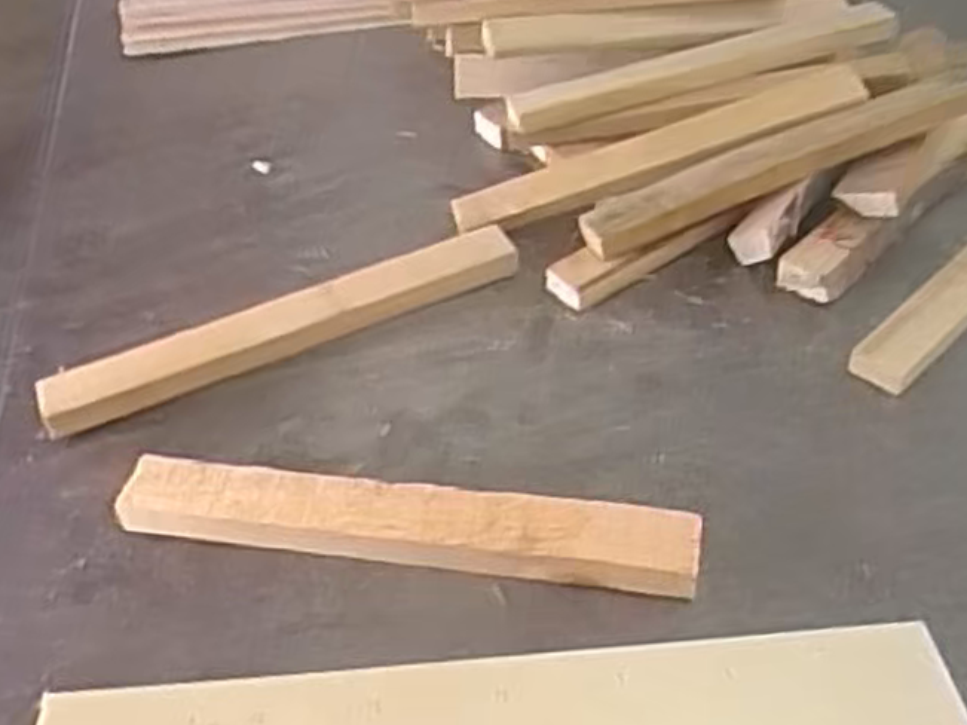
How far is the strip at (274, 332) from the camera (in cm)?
67.4
